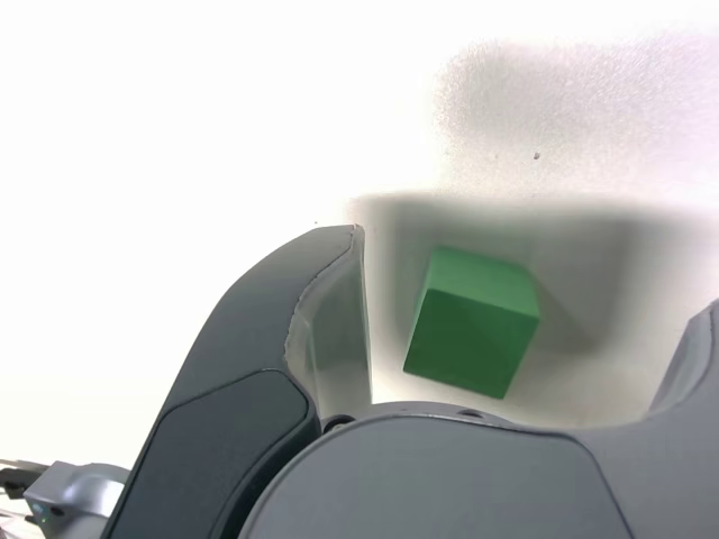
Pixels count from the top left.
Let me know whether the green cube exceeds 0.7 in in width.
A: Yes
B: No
A
